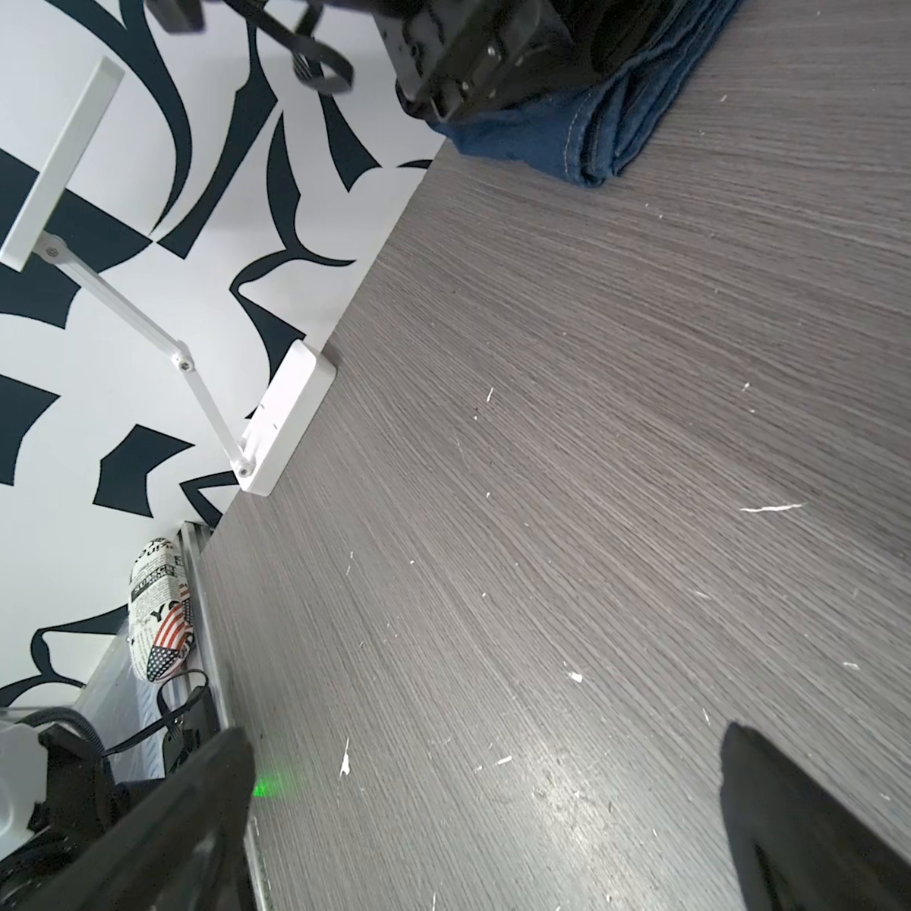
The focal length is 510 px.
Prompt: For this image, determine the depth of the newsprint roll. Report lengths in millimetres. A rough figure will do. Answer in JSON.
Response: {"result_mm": 511}

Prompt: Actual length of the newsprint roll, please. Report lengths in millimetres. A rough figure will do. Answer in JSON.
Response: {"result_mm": 151}

